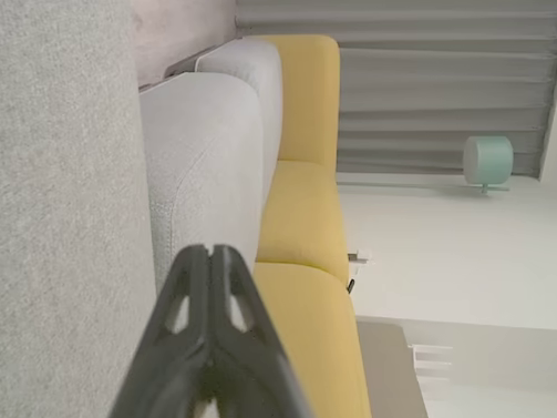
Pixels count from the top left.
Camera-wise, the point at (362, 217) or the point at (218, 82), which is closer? point at (218, 82)
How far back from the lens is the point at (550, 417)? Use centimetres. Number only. 199
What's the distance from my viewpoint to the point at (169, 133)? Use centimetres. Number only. 81
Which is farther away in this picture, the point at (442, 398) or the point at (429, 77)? point at (429, 77)
